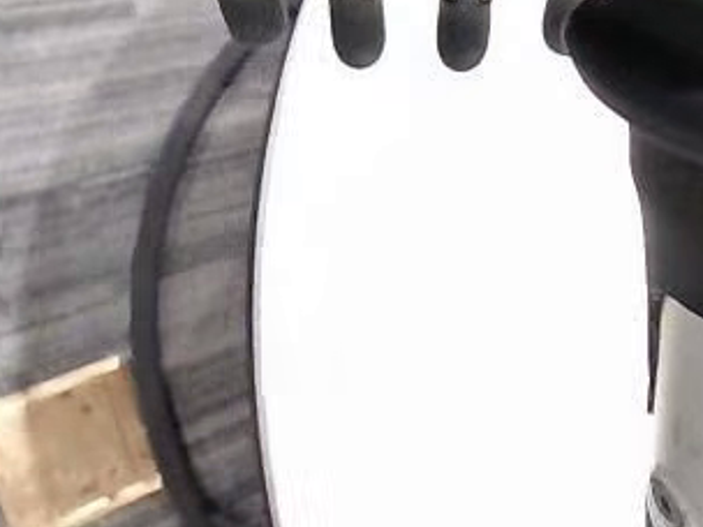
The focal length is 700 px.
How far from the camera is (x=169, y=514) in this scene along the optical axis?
1.989ft

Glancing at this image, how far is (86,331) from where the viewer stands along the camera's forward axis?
584mm

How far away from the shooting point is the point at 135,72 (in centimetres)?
60.6

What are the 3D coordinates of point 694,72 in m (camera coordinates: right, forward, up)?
(0.029, 0.055, 0.016)

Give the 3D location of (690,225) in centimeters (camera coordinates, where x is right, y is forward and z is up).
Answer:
(3.3, 6.5, 0.4)

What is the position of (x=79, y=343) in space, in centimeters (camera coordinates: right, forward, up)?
(-21.2, 58.3, -6.2)

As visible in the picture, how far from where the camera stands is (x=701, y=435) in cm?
7.4

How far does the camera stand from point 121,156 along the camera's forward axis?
1.962 feet

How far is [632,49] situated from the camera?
60mm

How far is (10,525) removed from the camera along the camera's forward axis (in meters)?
0.559

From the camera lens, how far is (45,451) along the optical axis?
572mm

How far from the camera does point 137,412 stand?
0.599m
